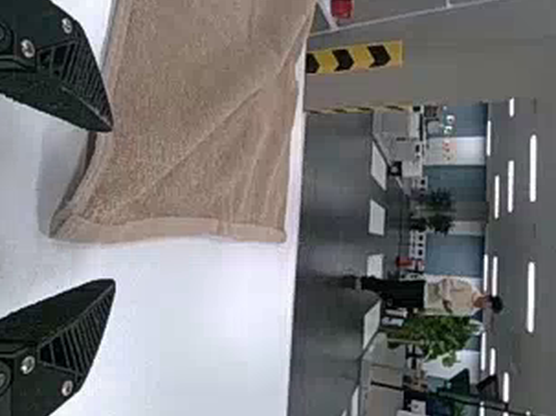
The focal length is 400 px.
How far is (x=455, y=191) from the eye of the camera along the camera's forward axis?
12850 millimetres

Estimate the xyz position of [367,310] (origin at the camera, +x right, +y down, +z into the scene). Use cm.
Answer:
(147.0, 169.1, 664.0)

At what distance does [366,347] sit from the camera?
6.557m

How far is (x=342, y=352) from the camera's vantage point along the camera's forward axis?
4960mm

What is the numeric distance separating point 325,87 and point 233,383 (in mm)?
2301

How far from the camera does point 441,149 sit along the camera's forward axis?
12911mm

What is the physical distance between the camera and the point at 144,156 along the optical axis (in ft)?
0.810

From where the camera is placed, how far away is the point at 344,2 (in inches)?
76.83

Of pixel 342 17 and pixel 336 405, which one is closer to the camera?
pixel 342 17

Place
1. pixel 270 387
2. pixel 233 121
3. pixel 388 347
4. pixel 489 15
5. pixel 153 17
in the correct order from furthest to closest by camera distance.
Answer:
pixel 388 347
pixel 489 15
pixel 270 387
pixel 233 121
pixel 153 17

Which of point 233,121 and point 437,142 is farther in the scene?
point 437,142

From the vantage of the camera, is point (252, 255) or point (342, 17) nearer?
point (252, 255)

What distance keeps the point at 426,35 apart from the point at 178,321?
81.53 inches

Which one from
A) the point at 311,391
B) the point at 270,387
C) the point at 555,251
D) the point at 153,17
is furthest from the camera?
the point at 555,251

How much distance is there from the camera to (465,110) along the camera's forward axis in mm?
12595

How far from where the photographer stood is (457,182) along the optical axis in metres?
12.816

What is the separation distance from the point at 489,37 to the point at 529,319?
285.52 inches

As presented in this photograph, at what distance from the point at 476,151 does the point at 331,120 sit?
33.137 ft

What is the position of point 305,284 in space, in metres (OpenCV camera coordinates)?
(0.237, 0.679, 3.537)

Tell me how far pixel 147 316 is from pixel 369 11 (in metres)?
2.191

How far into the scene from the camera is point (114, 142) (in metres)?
0.231

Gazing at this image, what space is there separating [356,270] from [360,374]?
1718 millimetres

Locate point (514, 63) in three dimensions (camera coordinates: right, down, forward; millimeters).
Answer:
(1187, -730, 2031)
